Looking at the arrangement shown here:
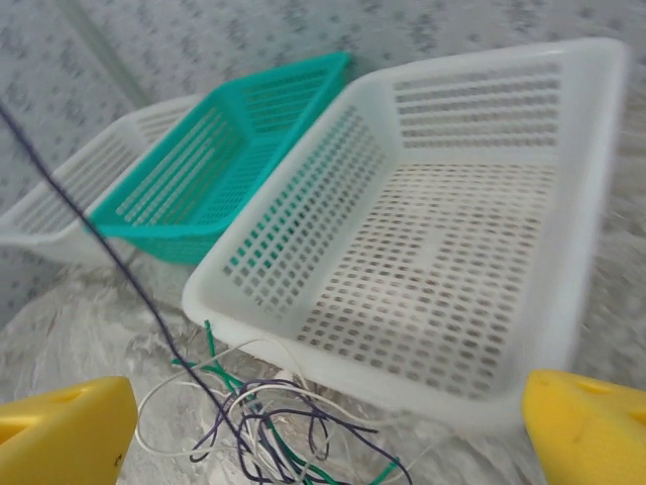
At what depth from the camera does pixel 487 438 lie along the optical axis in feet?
0.831

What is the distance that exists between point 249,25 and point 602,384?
25.70 inches

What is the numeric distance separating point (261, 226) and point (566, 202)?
270mm

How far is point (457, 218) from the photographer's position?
15.12 inches

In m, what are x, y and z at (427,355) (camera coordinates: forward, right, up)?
(0.304, 0.080, -0.087)

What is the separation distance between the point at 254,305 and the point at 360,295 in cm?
9.9

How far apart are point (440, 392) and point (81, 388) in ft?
0.491

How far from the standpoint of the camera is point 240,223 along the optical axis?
1.134 ft

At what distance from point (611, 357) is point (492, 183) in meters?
0.198

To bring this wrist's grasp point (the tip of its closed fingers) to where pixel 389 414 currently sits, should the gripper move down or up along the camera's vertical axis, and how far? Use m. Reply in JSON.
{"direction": "down", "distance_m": 0.090}

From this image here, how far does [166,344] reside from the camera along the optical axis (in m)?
0.435

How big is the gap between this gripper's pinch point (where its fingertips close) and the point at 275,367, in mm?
278

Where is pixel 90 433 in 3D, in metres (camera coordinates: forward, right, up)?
(0.078, -0.047, -0.038)

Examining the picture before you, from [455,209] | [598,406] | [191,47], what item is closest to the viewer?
[598,406]

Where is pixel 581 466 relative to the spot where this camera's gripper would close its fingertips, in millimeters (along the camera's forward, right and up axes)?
(-19, 48, -7)

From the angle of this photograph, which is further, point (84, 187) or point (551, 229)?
point (84, 187)

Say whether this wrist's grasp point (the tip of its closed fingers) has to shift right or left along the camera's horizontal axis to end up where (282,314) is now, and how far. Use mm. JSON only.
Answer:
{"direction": "left", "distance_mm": 40}

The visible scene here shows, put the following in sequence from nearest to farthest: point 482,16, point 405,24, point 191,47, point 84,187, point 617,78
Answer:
point 617,78
point 482,16
point 405,24
point 191,47
point 84,187

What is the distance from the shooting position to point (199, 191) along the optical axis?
61.2 centimetres

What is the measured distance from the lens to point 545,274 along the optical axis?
1.013 feet

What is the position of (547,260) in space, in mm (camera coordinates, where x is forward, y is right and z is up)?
(316, 180, -14)

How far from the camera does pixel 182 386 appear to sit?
1.260 feet

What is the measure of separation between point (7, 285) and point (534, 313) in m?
0.782

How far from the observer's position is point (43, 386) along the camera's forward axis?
46.6cm

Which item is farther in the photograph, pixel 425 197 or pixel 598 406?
pixel 425 197

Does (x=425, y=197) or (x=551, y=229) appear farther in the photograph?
(x=425, y=197)

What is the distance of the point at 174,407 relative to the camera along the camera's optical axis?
1.215 feet
